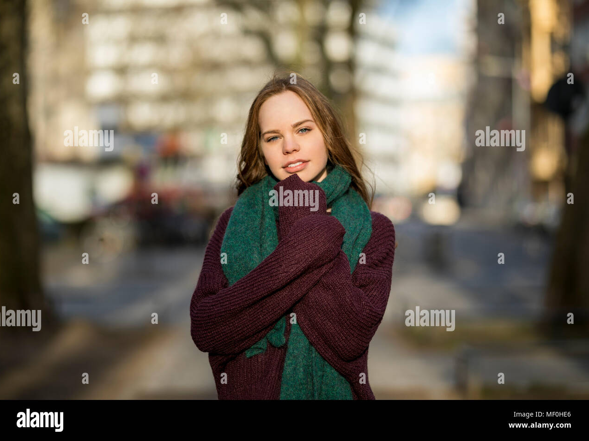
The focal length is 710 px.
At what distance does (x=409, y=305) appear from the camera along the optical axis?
481 inches

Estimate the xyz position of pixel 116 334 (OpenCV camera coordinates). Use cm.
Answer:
(-258, 166, 1027)

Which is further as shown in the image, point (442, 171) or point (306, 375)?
point (442, 171)

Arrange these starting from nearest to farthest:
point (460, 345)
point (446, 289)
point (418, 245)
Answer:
point (460, 345) → point (446, 289) → point (418, 245)

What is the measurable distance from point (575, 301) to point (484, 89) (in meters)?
67.2

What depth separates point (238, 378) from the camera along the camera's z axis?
2.30 m

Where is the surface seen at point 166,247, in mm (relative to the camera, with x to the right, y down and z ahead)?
(-5092, 1098, 28261)

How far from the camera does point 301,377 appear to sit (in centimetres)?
229

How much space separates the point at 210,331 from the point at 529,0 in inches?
611

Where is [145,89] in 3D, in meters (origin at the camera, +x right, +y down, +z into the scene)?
(-13.80, -12.11, 65.42)

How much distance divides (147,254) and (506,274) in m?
12.6

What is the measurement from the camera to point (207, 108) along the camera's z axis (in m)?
33.8

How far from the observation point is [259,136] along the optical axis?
253 centimetres

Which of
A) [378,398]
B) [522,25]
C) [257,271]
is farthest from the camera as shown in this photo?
[522,25]

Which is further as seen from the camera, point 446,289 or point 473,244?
point 473,244

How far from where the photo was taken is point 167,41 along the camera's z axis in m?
22.4

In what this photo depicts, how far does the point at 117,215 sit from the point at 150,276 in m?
11.4

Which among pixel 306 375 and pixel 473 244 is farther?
pixel 473 244

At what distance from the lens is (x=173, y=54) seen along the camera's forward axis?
1011 inches

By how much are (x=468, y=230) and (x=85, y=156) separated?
23.7 meters

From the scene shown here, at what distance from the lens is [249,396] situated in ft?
7.46

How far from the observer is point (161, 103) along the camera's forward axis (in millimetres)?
30213

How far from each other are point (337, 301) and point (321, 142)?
0.56m
